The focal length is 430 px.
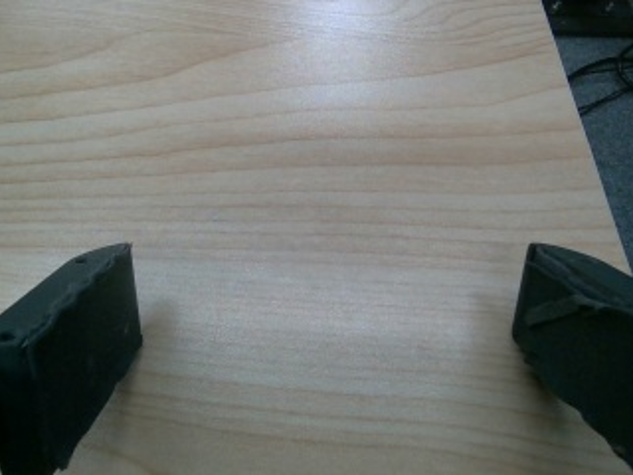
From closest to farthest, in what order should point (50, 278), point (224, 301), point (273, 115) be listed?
point (50, 278) < point (224, 301) < point (273, 115)

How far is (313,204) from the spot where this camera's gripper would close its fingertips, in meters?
0.018

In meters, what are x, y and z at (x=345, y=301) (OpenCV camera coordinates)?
(0.007, 0.015, 0.104)

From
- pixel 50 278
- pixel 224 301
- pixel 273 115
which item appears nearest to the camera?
pixel 50 278

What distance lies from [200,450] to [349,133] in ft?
0.301

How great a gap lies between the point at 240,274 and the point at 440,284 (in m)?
0.049

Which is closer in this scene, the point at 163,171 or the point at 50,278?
the point at 50,278

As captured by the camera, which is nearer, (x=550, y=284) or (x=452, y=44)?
(x=550, y=284)

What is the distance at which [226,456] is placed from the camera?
87 millimetres

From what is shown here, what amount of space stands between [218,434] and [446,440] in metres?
0.048

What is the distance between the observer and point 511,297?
0.107 metres

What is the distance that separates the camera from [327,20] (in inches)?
5.97

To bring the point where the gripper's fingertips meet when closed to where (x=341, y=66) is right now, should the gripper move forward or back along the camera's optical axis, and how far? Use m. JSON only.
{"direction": "forward", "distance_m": 0.029}

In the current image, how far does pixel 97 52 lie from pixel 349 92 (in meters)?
0.085

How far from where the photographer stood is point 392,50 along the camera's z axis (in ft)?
0.480

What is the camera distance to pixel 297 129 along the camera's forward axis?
0.420 ft

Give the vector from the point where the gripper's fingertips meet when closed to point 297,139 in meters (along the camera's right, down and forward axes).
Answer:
(-0.007, -0.037, 0.013)

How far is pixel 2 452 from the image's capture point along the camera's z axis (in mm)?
57

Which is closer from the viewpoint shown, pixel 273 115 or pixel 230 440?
pixel 230 440

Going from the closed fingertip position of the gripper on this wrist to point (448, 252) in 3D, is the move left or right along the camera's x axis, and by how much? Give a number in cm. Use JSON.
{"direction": "right", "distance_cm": 3.2}

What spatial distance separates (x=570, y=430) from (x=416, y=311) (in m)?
0.039

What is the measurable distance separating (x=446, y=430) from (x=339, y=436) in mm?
23

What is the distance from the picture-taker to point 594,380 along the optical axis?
7.2 centimetres

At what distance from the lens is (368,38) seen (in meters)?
0.148

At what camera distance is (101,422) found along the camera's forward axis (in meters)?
0.088

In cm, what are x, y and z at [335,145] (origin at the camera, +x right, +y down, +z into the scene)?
(0.5, -2.7, 12.6)

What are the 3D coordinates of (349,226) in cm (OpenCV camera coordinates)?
(0.8, -0.3, 11.3)
